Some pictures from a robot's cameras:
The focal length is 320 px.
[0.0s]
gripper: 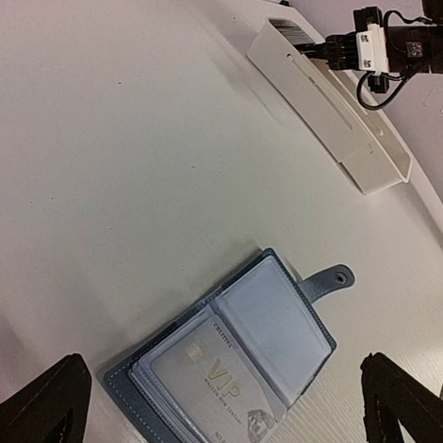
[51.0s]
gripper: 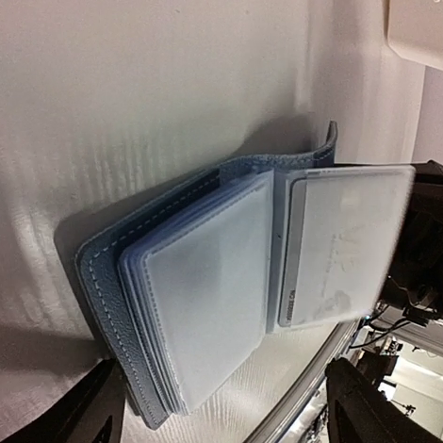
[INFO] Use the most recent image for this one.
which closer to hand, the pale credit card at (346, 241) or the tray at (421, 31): The pale credit card
